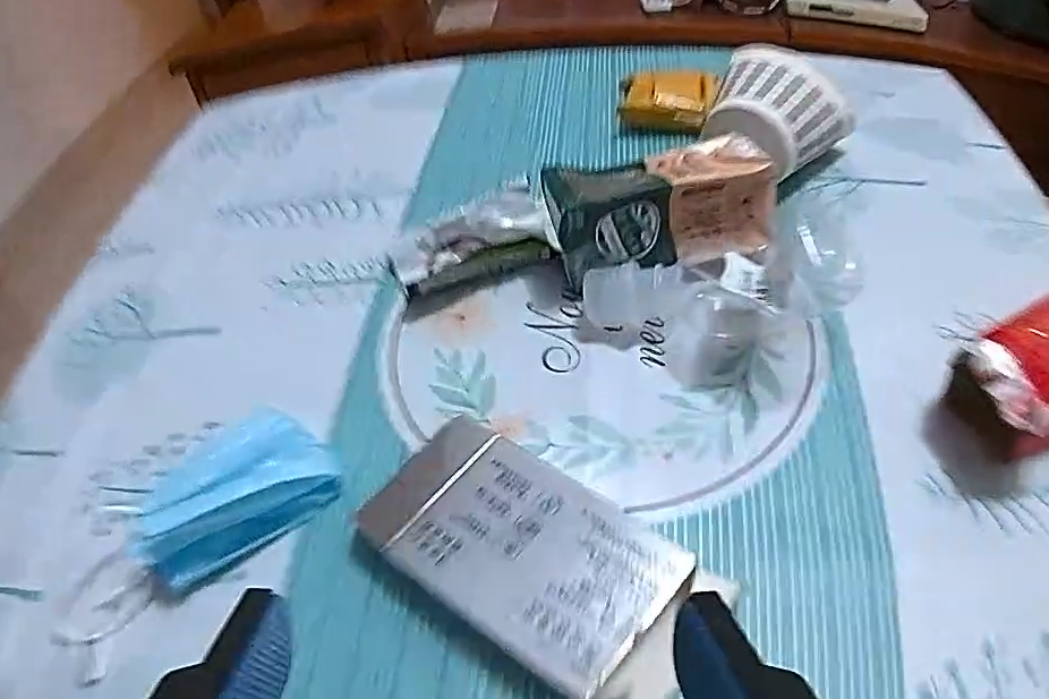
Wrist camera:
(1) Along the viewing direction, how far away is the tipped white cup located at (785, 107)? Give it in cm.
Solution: ~33.4 cm
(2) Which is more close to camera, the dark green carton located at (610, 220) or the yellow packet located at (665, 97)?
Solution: the dark green carton
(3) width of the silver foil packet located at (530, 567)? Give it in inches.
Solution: ~2.4 in
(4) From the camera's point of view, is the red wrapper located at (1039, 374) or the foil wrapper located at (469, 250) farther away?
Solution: the foil wrapper
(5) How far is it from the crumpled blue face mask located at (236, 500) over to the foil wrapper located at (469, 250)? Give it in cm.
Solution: ~17.0 cm
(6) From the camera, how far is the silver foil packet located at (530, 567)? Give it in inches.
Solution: ~9.0 in
